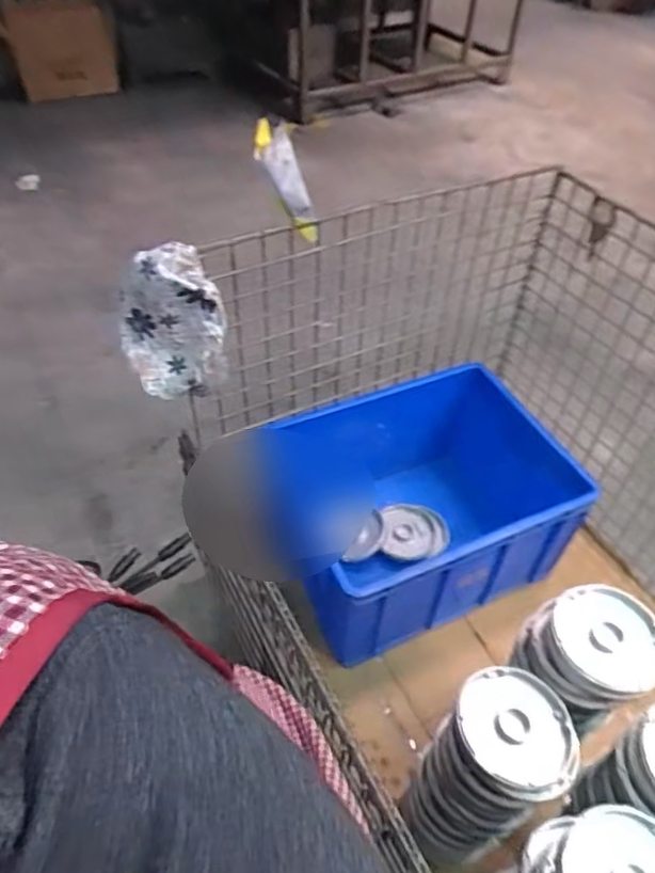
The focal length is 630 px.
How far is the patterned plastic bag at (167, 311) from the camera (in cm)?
97.1
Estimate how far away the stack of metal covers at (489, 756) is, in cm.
89.5
